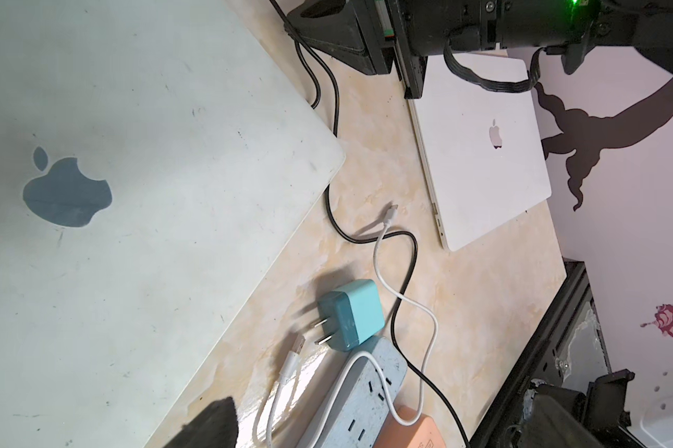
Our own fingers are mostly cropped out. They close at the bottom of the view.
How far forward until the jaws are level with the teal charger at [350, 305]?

15.2 centimeters

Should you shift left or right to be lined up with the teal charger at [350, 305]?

left

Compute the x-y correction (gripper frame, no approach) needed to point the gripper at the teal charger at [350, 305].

1.9 centimeters to the left, 8.4 centimeters down

